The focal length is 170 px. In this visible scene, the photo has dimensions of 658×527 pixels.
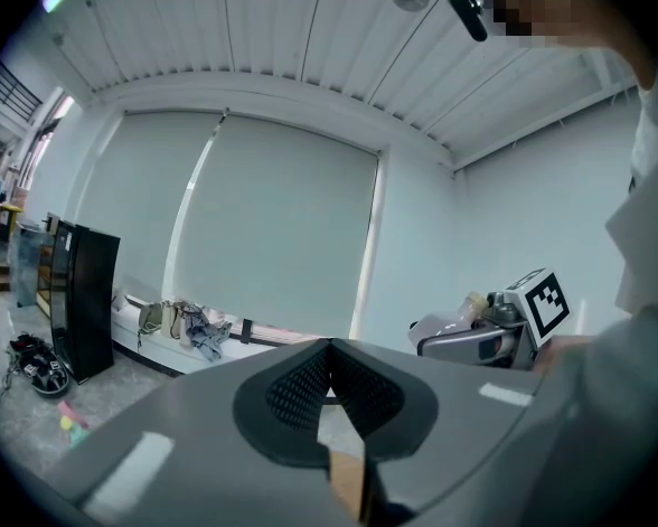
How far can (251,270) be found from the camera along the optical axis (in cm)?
135.8

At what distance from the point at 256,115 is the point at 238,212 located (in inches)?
43.73

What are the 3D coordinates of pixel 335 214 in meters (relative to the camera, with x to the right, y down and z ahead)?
(0.058, -0.459, 1.529)

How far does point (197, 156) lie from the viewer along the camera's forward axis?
4.041 feet

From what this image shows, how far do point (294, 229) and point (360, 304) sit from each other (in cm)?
89.2

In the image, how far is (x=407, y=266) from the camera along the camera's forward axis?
1.499 m

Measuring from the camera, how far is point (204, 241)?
126.7 cm

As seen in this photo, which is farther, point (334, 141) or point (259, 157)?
point (334, 141)

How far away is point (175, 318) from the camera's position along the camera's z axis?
101.5cm

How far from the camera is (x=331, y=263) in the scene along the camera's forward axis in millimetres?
1514

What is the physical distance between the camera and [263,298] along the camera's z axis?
4.520 feet

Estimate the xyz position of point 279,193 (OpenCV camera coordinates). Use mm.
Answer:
(-450, -635, 1415)

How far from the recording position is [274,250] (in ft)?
4.606

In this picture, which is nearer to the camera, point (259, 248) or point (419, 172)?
point (259, 248)

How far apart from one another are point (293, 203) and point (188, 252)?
1.049 m

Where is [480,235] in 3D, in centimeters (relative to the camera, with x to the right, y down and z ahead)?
(161.7, -28.0, 143.1)

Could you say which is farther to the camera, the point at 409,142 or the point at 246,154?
the point at 409,142

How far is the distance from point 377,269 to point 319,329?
74.8cm

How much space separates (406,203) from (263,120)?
1.734 m

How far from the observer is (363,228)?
159.1 cm

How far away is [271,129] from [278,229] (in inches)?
43.33
